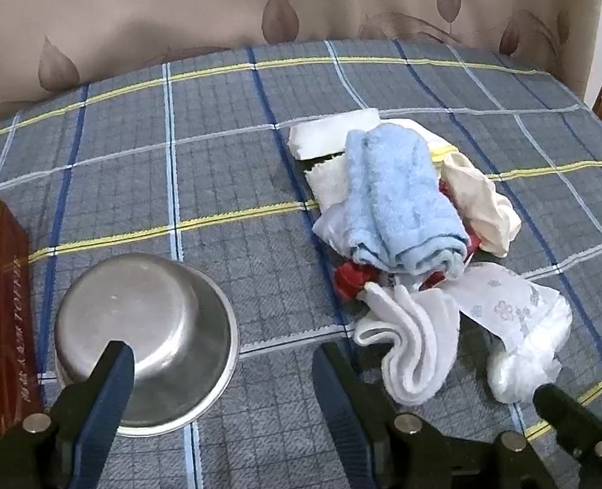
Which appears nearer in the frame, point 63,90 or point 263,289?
point 263,289

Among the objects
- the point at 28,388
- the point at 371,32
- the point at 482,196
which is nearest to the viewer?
the point at 28,388

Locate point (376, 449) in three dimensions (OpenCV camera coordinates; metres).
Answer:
(0.018, 0.043, 0.072)

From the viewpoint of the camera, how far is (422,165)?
244 mm

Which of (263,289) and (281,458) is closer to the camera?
(281,458)

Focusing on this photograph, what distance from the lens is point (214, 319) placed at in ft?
0.74

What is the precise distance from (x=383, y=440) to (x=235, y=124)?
346 millimetres

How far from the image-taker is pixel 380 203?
0.715 feet

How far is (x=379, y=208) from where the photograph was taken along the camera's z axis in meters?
0.22

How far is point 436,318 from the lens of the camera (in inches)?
6.79

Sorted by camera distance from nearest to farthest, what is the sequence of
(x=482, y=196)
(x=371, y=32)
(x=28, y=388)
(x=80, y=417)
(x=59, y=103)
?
1. (x=80, y=417)
2. (x=28, y=388)
3. (x=482, y=196)
4. (x=59, y=103)
5. (x=371, y=32)

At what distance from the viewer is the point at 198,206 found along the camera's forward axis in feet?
0.98

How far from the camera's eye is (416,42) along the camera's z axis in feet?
1.61

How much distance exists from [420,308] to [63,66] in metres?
0.45

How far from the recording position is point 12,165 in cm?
32.5

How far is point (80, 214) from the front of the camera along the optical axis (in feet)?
0.95

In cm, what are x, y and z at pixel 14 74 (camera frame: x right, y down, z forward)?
(-33.6, -21.5, 33.2)

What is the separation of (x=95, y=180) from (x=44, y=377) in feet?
0.62

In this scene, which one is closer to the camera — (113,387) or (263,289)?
(113,387)

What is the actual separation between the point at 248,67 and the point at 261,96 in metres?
0.06

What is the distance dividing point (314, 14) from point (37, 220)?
15.91 inches

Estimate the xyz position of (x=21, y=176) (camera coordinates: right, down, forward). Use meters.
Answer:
(-0.288, -0.074, 0.316)

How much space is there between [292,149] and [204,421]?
0.680ft
